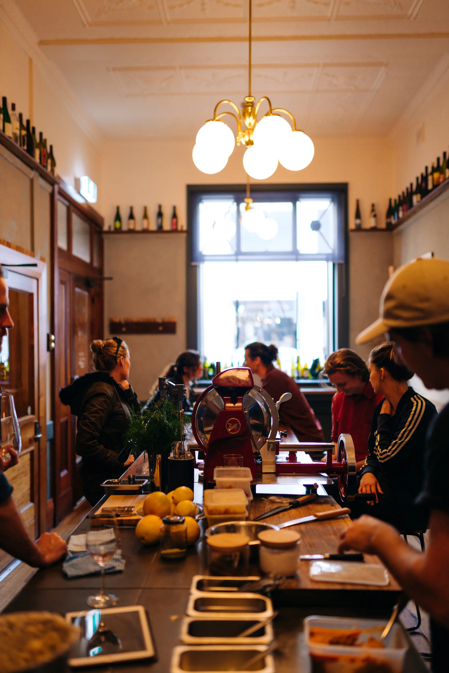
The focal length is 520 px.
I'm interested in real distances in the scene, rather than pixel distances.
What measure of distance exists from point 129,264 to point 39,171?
7.42 ft

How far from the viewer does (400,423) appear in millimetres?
2598

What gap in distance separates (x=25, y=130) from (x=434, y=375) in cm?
376

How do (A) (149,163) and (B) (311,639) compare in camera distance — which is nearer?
(B) (311,639)

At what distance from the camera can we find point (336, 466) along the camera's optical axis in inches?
82.0

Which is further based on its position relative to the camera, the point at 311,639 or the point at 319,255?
the point at 319,255

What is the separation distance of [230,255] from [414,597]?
18.5ft

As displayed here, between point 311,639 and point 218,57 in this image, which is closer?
point 311,639

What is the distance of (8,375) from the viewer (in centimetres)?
351

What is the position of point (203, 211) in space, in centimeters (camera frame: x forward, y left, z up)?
(648, 27, 155)

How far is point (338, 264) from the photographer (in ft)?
20.8

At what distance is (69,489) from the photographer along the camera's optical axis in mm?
4984

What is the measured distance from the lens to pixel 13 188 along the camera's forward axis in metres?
3.70

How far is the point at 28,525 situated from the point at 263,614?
3.21 meters

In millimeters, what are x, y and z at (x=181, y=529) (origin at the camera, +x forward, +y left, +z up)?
(1487, 122, -547)

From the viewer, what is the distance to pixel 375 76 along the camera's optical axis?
4719 millimetres

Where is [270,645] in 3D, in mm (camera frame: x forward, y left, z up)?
(1031, -91, -608)

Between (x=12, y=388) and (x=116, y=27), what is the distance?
9.13 ft

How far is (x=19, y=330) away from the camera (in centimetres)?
367

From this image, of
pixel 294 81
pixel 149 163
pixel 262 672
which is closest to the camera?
pixel 262 672

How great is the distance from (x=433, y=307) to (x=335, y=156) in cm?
573

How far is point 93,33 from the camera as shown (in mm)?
4031

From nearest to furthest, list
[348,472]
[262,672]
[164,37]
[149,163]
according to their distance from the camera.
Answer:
[262,672], [348,472], [164,37], [149,163]
